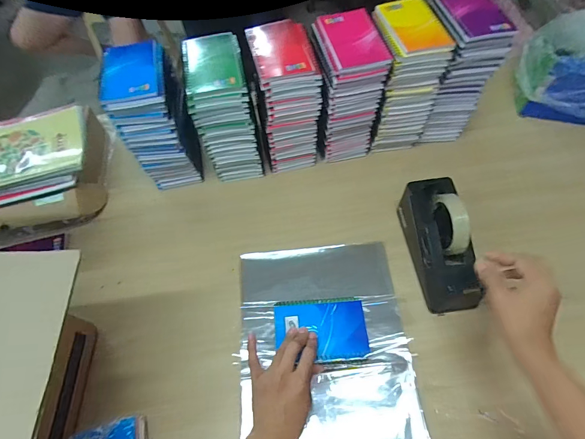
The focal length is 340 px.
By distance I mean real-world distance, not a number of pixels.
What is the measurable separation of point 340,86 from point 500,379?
50.4 cm

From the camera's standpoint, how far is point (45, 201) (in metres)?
0.645

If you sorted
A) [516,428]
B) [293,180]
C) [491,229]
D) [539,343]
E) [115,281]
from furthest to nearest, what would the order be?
[293,180]
[491,229]
[115,281]
[516,428]
[539,343]

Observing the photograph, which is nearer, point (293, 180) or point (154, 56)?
point (154, 56)

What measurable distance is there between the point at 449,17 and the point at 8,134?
864 mm

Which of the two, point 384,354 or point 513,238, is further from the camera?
point 513,238

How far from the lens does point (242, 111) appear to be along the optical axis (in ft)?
1.777

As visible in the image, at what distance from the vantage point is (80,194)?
65.0cm

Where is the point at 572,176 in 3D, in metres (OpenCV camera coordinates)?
(0.511, -0.078, 0.615)

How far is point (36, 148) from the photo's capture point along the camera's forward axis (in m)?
0.657

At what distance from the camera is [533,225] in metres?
0.642

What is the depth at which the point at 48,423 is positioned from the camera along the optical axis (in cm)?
43.6

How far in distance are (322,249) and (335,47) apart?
0.337m

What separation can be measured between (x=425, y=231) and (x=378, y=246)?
0.090 metres

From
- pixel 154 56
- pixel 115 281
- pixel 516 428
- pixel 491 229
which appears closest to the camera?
pixel 516 428

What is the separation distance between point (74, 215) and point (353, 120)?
22.67 inches

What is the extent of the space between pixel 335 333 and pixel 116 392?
393 millimetres

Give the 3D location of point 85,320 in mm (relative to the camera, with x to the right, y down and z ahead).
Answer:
(-330, 161, 536)

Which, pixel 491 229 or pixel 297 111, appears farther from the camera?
pixel 491 229

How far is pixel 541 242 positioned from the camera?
63.4cm

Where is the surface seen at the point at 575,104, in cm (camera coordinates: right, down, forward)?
(59.2, -24.0, 70.4)

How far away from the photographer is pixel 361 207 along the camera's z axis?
89.5cm

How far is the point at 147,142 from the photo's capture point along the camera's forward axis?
0.580 metres
